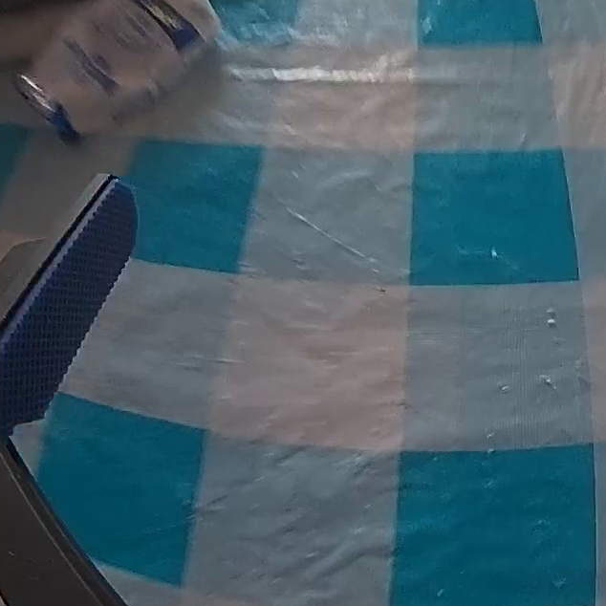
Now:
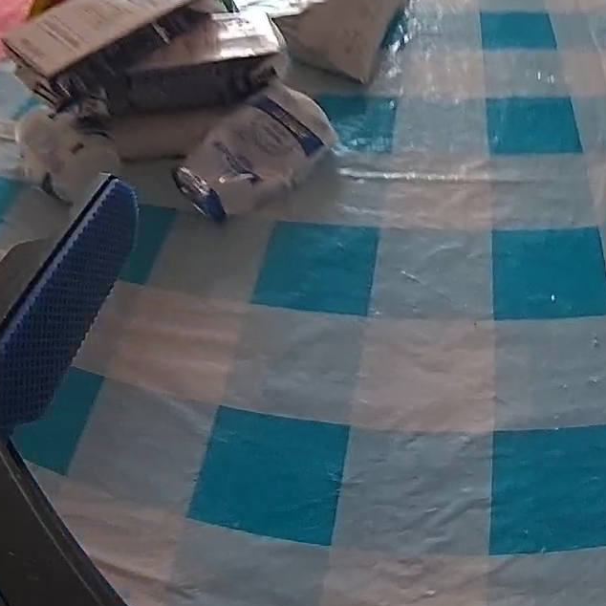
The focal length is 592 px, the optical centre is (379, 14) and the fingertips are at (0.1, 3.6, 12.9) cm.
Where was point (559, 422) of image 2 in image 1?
[494, 442]
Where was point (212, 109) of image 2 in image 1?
out of view
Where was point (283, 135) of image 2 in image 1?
[149, 26]
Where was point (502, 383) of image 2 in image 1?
[415, 381]
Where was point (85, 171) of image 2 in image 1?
out of view
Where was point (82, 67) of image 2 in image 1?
out of view
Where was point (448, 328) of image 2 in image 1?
[346, 295]
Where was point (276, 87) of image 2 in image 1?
out of view
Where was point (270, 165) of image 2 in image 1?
[132, 66]
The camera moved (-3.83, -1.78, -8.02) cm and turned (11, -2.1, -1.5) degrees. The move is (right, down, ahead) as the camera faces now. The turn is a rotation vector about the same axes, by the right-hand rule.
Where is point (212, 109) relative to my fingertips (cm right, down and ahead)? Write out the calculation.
Same point in image 1: out of view, so can't triangulate
Estimated depth: about 34.3 cm
Right of the camera: about -10.1 cm
Down from the camera: about 5.7 cm
Offset = (right, down, depth) - fingertips = (-10.1, 5.7, 34.3) - (0.1, 3.6, 12.9) = (-10.2, 2.1, 21.4) cm
Between the fingers? no
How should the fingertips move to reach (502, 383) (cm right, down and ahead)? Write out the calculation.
Same point in image 1: (415, 381)
Lens distortion: too large to triangulate
Estimated depth: about 20.7 cm
Right of the camera: about 5.1 cm
Down from the camera: about 15.4 cm
Offset = (right, down, depth) - fingertips = (5.1, 15.4, 20.7) - (0.1, 3.6, 12.9) = (5.0, 11.8, 7.8) cm
Between the fingers? no
